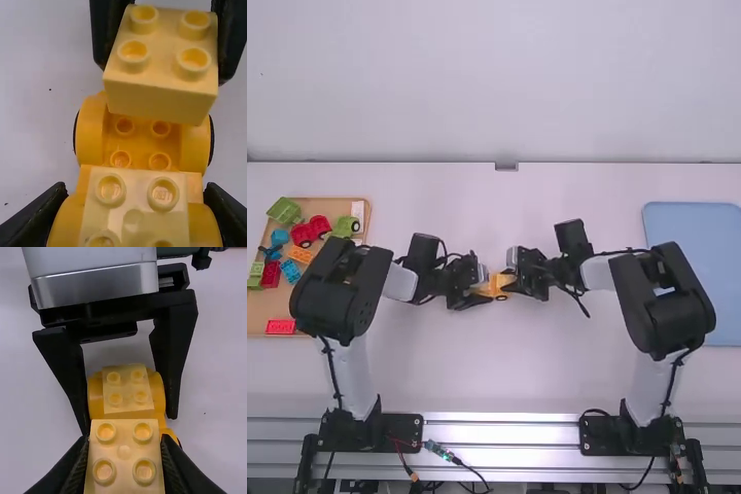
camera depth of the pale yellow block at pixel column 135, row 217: 0.065m.
